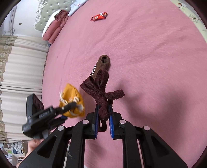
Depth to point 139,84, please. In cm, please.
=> 18.5
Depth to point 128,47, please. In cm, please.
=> 20.9
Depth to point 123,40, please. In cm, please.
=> 22.0
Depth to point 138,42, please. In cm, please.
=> 18.7
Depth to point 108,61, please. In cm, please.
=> 24.2
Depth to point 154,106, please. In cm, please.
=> 15.4
